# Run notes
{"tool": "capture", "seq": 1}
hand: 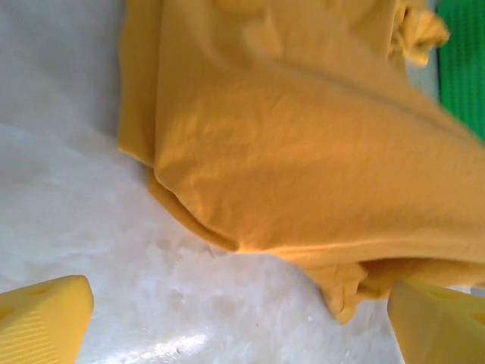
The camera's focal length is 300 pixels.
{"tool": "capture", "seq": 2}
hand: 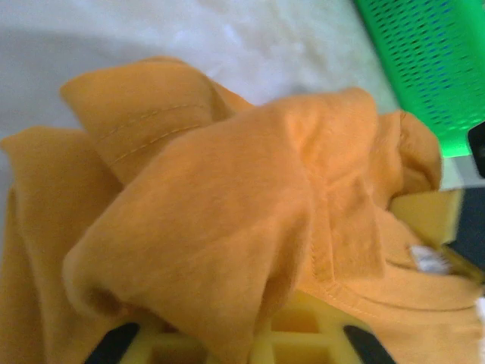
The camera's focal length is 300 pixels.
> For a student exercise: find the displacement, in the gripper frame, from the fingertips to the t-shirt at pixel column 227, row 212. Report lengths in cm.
left 0.3, up 3.9, back 1.5
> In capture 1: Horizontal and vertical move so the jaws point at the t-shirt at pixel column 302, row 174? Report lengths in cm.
right 3.6, up 0.1
